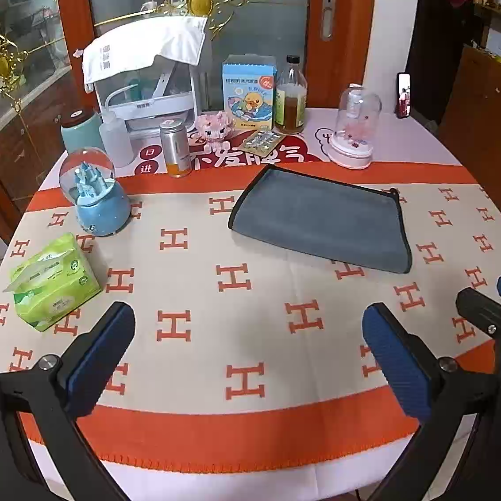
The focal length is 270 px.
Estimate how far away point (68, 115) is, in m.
0.50
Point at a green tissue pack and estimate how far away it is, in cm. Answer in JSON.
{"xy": [53, 282], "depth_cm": 30.6}
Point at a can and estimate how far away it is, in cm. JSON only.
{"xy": [175, 147], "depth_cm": 49.0}
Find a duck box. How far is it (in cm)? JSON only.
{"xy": [248, 92], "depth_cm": 59.1}
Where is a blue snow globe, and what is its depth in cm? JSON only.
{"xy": [95, 194], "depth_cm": 39.4}
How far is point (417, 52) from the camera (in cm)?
215.0
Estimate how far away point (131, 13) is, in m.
0.52
